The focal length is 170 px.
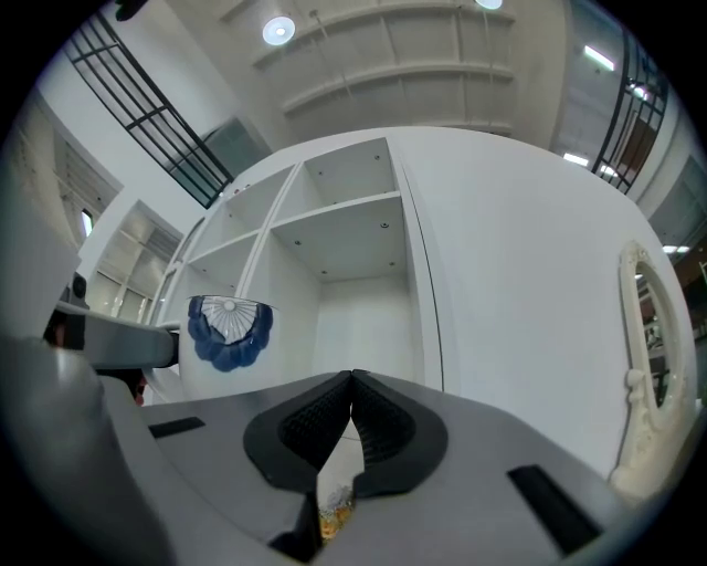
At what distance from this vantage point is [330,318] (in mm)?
453

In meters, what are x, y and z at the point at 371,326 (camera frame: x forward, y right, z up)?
(0.409, 0.048, -0.105)

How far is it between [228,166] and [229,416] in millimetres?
3505

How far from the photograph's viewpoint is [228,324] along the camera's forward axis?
0.083 meters

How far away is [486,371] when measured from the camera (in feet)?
0.913

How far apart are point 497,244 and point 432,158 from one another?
555 mm

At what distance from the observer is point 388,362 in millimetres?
360

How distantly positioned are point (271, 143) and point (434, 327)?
396.4 cm

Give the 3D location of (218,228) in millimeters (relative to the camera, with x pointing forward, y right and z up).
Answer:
(555, -548, 231)

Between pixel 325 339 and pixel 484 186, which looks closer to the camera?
pixel 325 339

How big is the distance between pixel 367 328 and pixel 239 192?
0.699 meters

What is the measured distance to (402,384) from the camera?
0.282 feet

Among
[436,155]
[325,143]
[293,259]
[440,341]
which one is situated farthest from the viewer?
[325,143]

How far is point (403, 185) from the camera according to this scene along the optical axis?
242 mm

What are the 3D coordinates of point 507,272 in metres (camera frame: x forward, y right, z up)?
(0.347, 0.408, 0.033)

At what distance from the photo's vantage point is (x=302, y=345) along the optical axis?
0.378m

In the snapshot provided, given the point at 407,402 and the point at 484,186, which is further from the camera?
the point at 484,186

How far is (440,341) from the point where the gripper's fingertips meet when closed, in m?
0.090

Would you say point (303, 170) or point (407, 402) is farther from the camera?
point (303, 170)

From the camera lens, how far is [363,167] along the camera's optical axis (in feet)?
1.504

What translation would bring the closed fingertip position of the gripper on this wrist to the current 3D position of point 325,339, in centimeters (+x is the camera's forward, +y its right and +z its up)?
(32.3, -6.6, -9.4)

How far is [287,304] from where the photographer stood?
34.8 centimetres

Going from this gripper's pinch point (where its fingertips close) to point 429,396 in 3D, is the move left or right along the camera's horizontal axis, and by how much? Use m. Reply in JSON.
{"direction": "right", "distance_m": 0.045}

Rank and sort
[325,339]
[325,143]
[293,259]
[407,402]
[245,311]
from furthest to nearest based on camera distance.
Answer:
[325,143] → [325,339] → [293,259] → [245,311] → [407,402]

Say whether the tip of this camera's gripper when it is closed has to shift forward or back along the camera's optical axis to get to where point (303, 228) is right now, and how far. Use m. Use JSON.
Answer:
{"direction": "forward", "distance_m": 0.201}

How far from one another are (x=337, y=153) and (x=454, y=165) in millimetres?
543

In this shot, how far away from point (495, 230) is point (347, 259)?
0.459m
